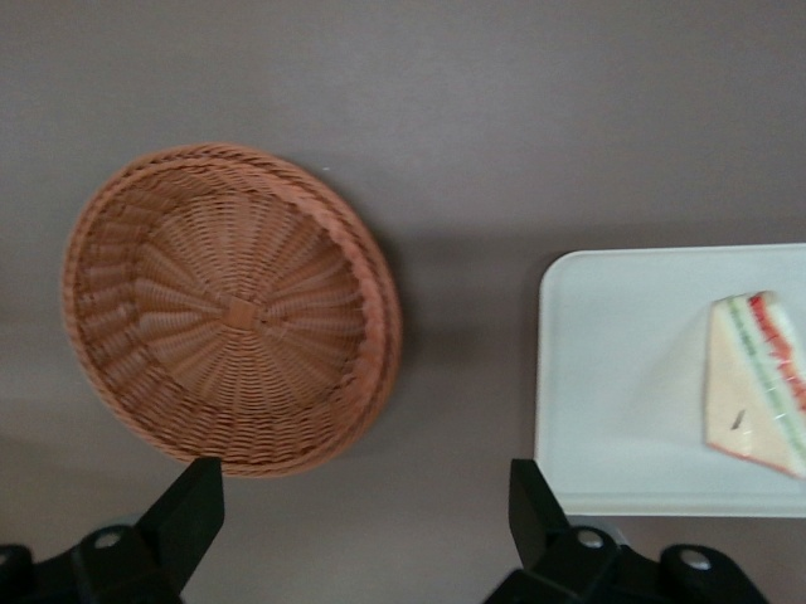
How long is a straight line from the fingertips to the basket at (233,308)? 0.32 meters
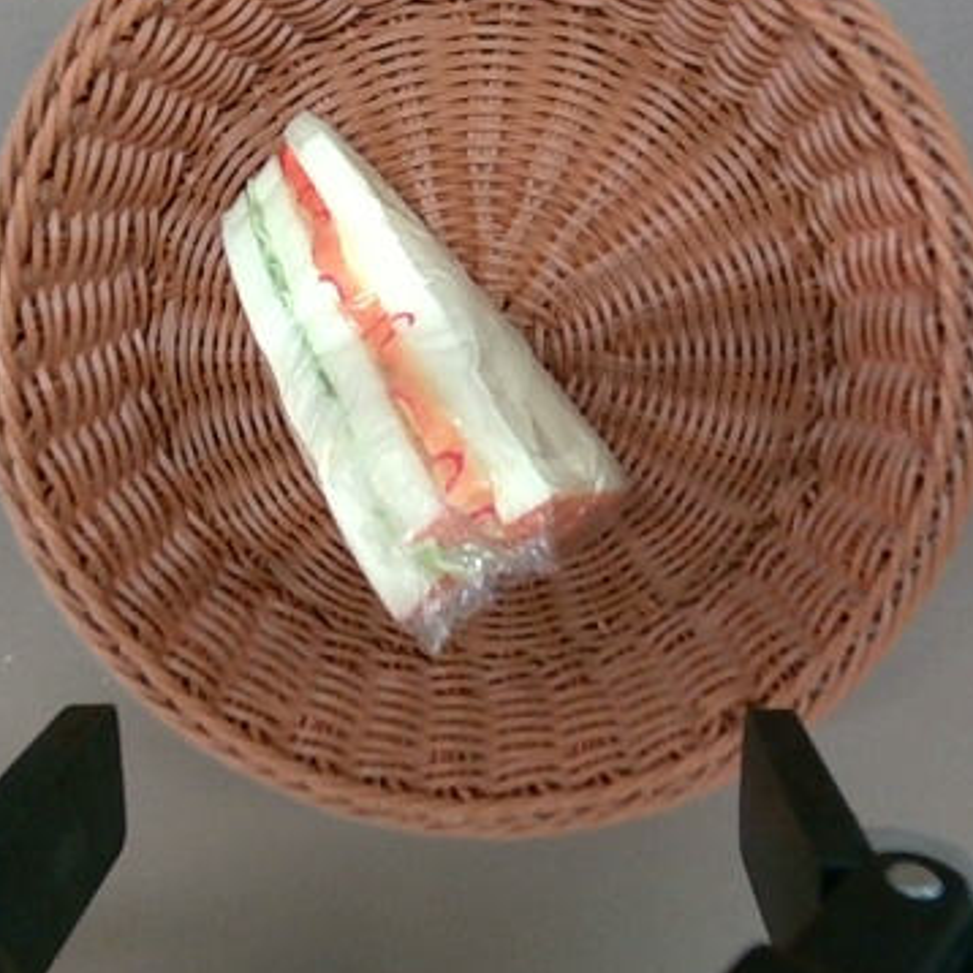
How long is a straight line from the fingertips to the basket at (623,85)? 0.22 meters
